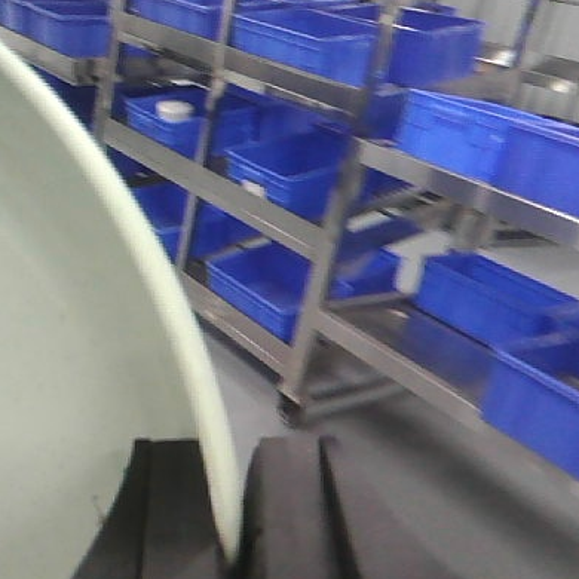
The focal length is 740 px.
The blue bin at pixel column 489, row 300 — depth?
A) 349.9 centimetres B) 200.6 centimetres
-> B)
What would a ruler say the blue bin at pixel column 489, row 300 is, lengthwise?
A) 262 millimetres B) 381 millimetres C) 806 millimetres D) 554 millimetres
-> B)
